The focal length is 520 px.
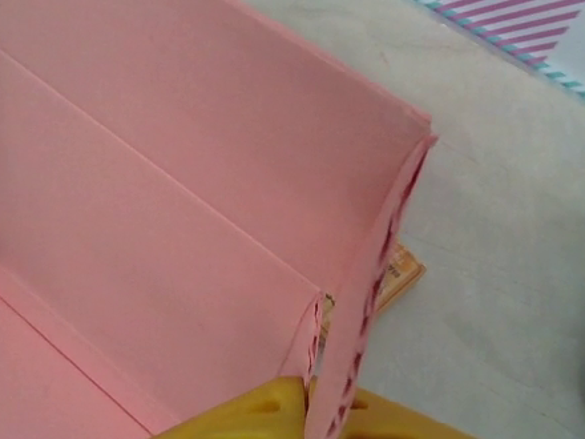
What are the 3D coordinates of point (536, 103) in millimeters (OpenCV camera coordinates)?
(153, -73, 323)

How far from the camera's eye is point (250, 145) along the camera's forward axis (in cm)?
9.0

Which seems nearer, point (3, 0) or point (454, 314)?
point (3, 0)

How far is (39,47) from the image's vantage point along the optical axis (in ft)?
0.365

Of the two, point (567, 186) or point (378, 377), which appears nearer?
point (378, 377)

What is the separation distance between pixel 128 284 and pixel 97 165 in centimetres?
3.7

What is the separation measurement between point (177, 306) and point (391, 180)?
0.078m

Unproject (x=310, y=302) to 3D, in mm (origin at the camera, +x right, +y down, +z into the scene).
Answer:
(4, 16, 103)

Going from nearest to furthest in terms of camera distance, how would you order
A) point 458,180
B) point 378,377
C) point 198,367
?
point 198,367
point 378,377
point 458,180

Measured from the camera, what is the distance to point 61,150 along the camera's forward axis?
128 millimetres

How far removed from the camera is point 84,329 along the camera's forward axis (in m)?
0.179

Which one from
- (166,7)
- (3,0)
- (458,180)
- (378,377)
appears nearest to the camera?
(166,7)

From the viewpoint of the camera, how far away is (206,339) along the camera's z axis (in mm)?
134

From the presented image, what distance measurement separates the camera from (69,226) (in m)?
0.146

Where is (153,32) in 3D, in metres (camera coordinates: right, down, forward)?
(-0.024, -0.032, 0.090)

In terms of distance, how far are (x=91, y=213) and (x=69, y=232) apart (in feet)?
0.057

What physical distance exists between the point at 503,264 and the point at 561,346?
0.047 meters

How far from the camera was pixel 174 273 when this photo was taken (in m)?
0.127

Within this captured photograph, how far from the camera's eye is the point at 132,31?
0.093 metres

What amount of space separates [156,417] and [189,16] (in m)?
0.146

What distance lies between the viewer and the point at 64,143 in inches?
4.92

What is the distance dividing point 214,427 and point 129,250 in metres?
0.071

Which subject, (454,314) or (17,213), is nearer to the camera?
(17,213)
